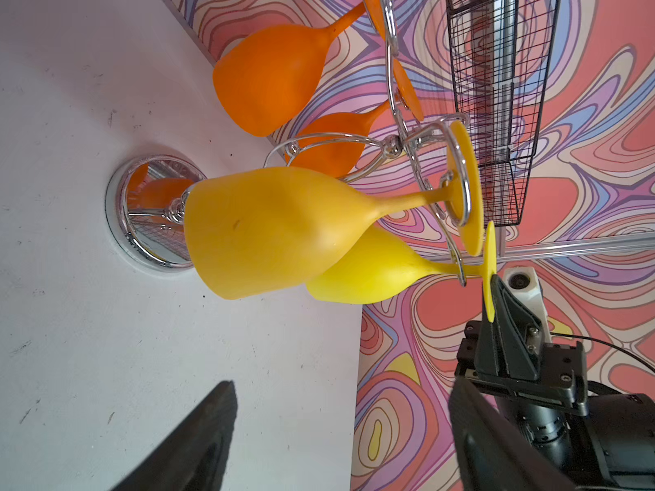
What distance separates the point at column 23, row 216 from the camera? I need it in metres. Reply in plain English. The camera sees the point at column 23, row 216 at a depth of 0.264 m.
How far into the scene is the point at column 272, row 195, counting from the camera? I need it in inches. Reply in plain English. In camera coordinates, the point at column 272, row 195 has a depth of 6.2 in.
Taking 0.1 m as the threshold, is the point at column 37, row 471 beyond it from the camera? Yes.
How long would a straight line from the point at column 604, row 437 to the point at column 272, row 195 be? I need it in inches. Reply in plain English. Between the point at column 604, row 437 and the point at column 272, row 195, the distance is 13.7 in.
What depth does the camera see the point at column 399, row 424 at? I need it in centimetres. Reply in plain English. The point at column 399, row 424 has a depth from the camera of 79.2 cm.
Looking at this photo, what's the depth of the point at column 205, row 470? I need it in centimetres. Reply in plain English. The estimated depth of the point at column 205, row 470 from the camera is 8.3 cm.
